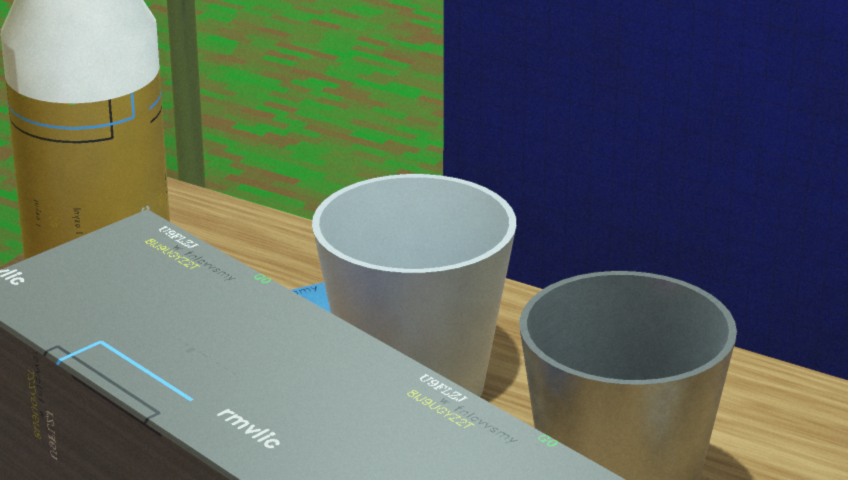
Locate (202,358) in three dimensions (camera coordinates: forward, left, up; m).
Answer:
(0.471, 0.047, -0.025)

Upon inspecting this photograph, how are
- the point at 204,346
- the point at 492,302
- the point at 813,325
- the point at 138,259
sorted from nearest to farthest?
the point at 204,346 < the point at 138,259 < the point at 492,302 < the point at 813,325

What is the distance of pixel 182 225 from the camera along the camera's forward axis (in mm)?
1129

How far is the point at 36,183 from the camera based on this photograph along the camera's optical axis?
994 millimetres

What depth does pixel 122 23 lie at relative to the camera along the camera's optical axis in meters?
0.966

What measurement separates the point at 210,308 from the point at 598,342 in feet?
1.465

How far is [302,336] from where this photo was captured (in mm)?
479

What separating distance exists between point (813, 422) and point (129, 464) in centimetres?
56.1

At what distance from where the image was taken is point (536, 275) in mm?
1498

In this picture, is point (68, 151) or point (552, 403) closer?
point (552, 403)

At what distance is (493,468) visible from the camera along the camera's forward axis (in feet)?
1.428

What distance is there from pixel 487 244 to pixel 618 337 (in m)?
0.092

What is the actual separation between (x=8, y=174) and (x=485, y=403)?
2235 mm

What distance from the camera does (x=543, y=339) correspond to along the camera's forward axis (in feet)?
2.950

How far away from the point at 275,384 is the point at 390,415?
27 millimetres

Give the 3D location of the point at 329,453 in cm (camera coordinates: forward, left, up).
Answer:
(44.0, 1.9, -4.3)

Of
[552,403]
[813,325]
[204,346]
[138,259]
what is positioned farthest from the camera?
[813,325]

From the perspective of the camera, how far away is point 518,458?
43.8 cm

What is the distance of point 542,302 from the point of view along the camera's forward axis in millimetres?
895

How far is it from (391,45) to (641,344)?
6.757 feet

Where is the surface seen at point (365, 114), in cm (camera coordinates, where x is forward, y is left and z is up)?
(276.8, 7.3, 15.7)

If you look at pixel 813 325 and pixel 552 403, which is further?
pixel 813 325
